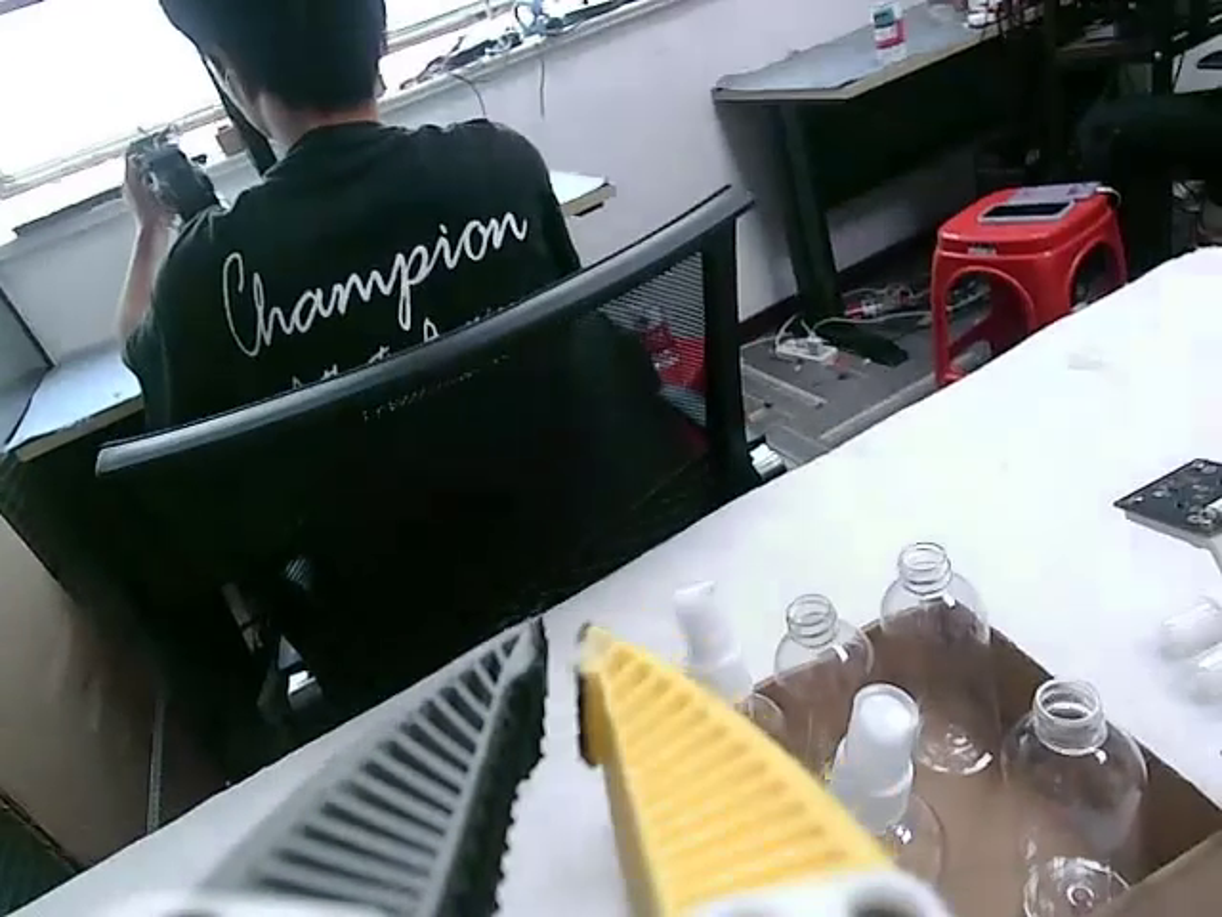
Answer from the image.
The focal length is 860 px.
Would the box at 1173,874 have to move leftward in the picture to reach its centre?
yes
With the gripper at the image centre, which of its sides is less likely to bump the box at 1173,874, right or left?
left
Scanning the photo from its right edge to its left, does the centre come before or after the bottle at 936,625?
after
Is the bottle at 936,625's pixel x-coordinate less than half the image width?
no
